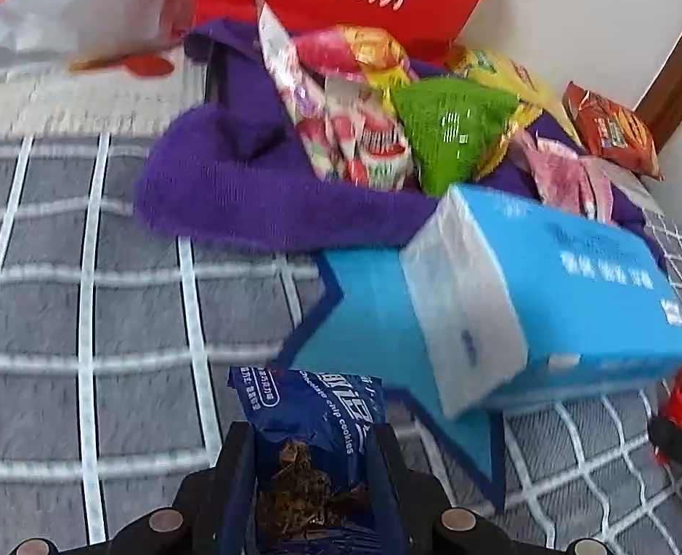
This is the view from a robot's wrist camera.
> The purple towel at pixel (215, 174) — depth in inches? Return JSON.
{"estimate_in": 6.7}
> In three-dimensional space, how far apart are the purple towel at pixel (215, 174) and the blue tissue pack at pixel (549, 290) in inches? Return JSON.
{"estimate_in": 5.4}
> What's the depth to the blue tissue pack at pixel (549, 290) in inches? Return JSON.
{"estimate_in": 6.2}
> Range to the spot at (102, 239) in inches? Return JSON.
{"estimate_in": 6.7}
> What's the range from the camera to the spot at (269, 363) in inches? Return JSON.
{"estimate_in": 6.4}
